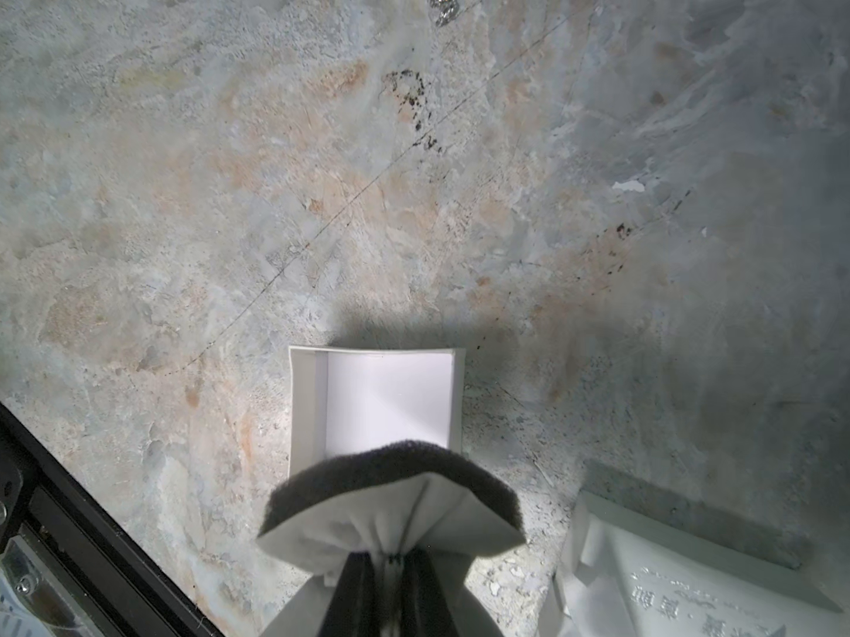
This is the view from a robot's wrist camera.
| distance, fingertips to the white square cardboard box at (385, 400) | 99 mm |
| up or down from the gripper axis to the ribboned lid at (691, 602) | down |
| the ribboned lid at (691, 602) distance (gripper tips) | 113 mm |
